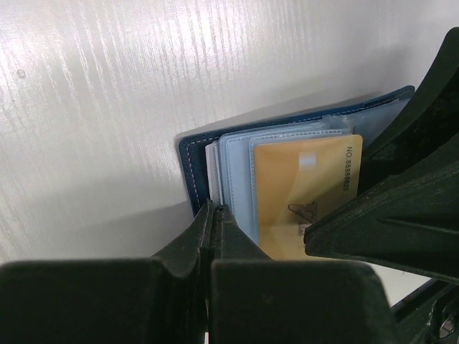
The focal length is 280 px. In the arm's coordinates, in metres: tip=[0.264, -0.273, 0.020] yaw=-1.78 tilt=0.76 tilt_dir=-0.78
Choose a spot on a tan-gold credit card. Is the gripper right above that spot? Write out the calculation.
Tan-gold credit card: pixel (306, 178)
Going straight down, the gripper lands at: (214, 206)
Gap right in the image ≈ 0.037 m
Gap up in the image ≈ 0.019 m
Image right, in the arm's axes = (cos(yaw), sin(yaw)) = (cos(-1.78), sin(-1.78)) = (-0.208, -0.978)
Image up, in the arm's axes = (-sin(yaw), cos(yaw)) = (0.978, -0.208)
Move = gap right × image right + gap up × image up = 0.037 × (-0.208, -0.978) + 0.019 × (0.978, -0.208) = (0.011, -0.040) m
Target = tip + move = (0.264, -0.273) + (0.011, -0.040) = (0.275, -0.313) m
Distance to move = √(0.011² + (-0.040)²) = 0.041 m
Lined up (within 0.02 m)? 0.041 ≥ 0.02, so no
